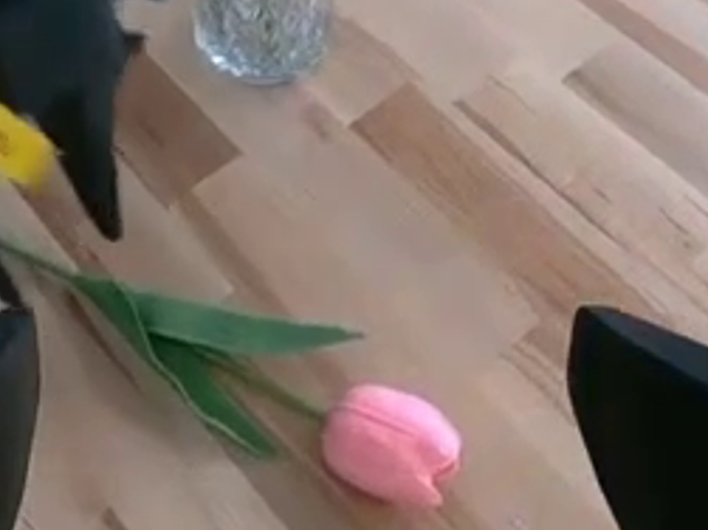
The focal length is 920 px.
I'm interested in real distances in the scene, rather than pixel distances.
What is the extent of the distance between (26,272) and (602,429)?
1.008 ft

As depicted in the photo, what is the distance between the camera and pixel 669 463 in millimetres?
93

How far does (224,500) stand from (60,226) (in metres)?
0.133

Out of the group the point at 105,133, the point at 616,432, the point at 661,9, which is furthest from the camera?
the point at 661,9

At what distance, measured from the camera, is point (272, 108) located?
0.413 m

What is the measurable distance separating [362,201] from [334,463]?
0.117m

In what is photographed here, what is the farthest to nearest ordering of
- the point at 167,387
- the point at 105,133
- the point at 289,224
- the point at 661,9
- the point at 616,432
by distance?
the point at 661,9 > the point at 289,224 > the point at 167,387 > the point at 105,133 > the point at 616,432

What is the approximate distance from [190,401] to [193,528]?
4.5 cm

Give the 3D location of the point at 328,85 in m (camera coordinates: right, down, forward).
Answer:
(-0.013, -0.083, 0.420)

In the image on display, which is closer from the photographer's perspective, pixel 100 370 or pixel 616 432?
pixel 616 432

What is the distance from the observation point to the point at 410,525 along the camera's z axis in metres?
0.334

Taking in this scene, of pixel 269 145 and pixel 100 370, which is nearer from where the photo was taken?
pixel 100 370

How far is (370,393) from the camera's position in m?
0.328

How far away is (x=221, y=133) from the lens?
40.4 centimetres

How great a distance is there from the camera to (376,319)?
1.211 feet

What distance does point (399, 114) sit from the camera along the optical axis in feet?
1.362

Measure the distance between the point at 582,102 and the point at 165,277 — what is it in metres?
0.202

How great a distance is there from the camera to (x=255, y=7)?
0.374 metres

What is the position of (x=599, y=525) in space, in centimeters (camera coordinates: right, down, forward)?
(8.3, 9.0, 34.0)

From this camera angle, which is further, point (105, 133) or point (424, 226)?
point (424, 226)

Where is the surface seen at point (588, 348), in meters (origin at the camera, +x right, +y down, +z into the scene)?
(0.026, 0.009, 0.109)

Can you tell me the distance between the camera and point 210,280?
0.371 metres

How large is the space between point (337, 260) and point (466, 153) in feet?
0.256
